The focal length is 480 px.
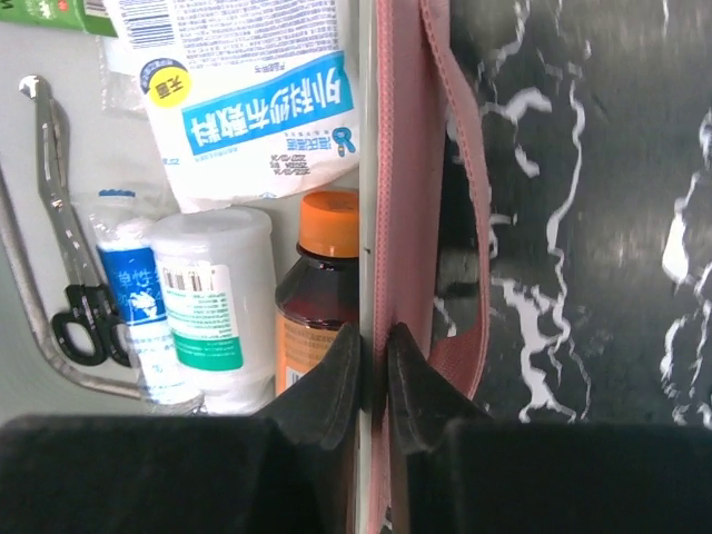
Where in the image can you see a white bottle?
(209, 302)

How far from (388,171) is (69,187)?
19.4 centimetres

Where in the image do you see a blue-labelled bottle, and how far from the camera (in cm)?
(136,302), 21.2 cm

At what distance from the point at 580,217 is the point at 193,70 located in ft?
0.486

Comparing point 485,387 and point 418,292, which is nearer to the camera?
point 418,292

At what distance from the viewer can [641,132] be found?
16.0cm

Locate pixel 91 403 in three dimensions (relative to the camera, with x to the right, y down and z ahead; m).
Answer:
(-0.149, 0.077, 0.278)

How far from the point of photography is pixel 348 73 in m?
0.158

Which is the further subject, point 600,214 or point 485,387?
point 485,387

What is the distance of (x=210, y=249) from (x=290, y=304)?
0.039 metres

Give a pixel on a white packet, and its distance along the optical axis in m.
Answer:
[244,111], 0.170 m

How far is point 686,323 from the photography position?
0.179 m

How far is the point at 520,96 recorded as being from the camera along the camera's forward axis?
16.8cm

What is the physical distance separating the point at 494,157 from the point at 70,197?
0.201 metres

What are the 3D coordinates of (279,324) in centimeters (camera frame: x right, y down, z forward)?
(-2.8, 2.1, 17.8)

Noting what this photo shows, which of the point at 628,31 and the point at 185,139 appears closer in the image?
the point at 628,31

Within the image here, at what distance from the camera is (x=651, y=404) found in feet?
0.640

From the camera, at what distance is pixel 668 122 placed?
0.513ft

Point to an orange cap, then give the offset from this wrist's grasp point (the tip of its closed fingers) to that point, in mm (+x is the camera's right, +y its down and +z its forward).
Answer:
(330,226), offset (-8, -33, 15)

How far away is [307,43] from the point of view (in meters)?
0.159

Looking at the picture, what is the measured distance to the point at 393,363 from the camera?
0.355 ft
